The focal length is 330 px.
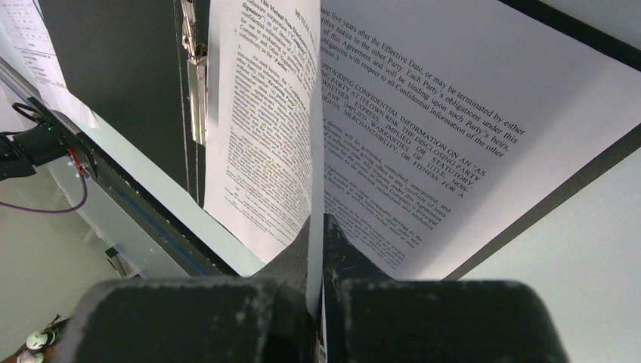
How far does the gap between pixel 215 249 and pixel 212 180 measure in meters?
0.145

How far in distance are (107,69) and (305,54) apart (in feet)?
0.905

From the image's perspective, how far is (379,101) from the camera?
0.541 ft

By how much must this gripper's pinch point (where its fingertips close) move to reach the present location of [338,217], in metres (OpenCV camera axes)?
(0.011, 0.007, 0.083)

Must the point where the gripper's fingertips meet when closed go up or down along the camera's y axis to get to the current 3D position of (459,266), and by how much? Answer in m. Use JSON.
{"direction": "down", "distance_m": 0.031}

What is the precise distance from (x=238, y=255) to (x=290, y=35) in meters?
0.284

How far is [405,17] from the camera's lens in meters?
0.136

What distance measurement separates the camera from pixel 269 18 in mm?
179

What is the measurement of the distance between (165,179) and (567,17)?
0.413 m

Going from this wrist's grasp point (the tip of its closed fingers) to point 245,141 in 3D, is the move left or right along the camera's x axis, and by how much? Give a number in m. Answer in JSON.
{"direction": "left", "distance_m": 0.060}

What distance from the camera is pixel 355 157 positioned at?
0.635 ft

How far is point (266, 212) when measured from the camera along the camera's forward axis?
28.9cm

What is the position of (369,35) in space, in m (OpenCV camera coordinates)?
(0.021, -0.068, 0.150)

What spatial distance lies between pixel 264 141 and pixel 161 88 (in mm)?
129

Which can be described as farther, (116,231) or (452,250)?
(116,231)

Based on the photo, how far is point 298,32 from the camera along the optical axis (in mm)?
172

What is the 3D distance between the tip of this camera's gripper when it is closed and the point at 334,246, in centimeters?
4.8

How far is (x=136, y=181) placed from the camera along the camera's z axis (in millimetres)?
496

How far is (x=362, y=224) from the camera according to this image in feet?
0.723

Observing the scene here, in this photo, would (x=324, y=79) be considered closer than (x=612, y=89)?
No

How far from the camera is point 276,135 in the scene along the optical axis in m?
0.226

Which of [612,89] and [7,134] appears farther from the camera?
[7,134]

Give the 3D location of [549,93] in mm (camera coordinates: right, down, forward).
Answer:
(84, -33, 119)

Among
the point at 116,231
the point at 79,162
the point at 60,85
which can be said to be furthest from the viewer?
the point at 116,231

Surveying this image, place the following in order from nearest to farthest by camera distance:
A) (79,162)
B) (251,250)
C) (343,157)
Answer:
(343,157) → (251,250) → (79,162)

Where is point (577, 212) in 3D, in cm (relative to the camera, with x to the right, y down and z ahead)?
(10.7, 1.2, 13.5)

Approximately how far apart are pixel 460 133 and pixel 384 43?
0.054m
